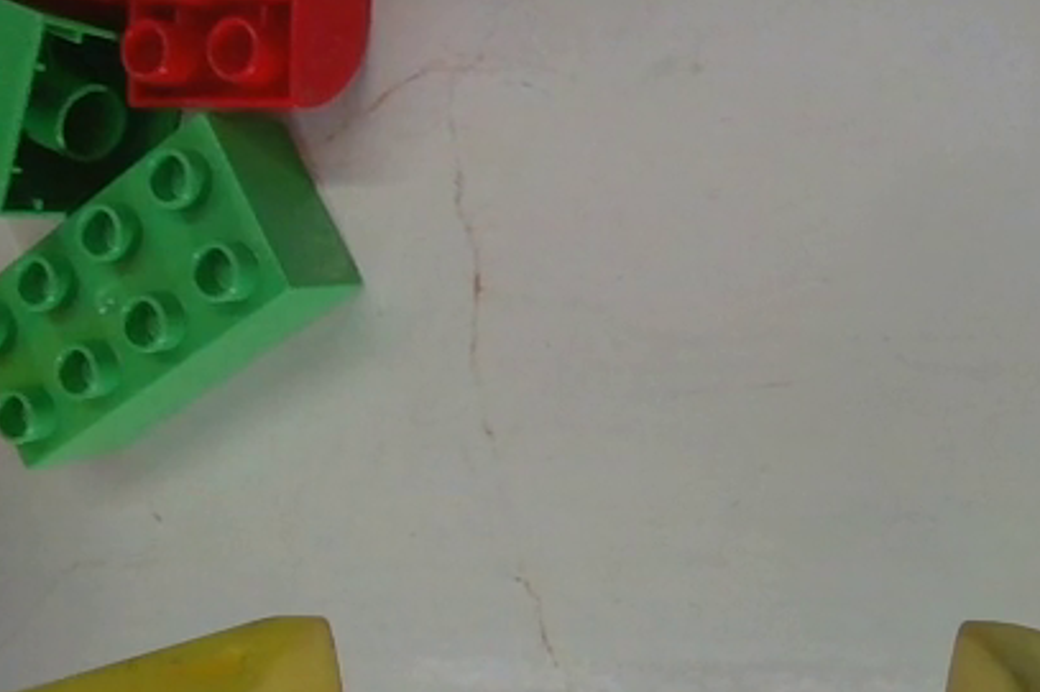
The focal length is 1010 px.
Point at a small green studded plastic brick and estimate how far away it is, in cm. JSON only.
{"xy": [208, 254], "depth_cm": 14.8}
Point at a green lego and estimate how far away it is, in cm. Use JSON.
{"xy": [8, 88], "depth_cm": 14.7}
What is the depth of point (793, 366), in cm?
14.4
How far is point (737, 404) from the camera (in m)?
0.15
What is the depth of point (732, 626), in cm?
14.9
